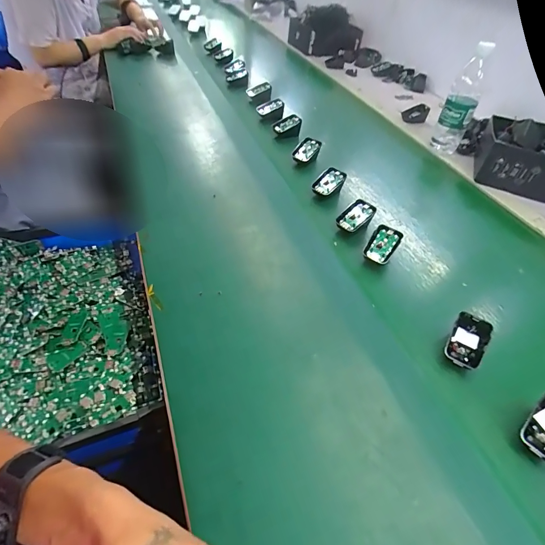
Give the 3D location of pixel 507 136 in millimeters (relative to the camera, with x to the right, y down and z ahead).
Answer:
(493, -285, 729)

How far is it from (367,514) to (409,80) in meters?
1.338

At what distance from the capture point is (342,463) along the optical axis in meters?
0.360

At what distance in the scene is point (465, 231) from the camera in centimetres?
78.3

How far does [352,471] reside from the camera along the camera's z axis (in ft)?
1.167

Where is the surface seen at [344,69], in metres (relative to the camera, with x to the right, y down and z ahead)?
(0.264, -0.743, 1.271)

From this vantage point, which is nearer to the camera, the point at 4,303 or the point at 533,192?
the point at 4,303

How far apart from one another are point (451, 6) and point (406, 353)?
4.570ft

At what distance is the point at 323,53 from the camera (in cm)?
138.4

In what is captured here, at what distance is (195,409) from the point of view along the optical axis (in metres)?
0.422

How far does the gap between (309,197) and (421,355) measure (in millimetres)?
375

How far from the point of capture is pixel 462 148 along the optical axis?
868 millimetres

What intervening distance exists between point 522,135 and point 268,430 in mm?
783

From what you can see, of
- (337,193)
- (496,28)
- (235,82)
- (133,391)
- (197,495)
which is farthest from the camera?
(496,28)

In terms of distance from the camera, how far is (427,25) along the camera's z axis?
1.311 meters

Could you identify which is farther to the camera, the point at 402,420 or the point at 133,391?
the point at 133,391

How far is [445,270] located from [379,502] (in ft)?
1.216

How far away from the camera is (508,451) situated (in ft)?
1.260

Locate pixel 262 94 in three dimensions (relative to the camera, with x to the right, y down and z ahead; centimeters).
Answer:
(-2.8, -52.9, 103.6)

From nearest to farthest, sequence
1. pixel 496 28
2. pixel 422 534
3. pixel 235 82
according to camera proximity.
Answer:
pixel 422 534
pixel 235 82
pixel 496 28

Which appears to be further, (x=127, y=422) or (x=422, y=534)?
(x=127, y=422)

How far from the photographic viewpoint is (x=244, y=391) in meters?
0.424

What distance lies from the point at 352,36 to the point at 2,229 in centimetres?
141.1
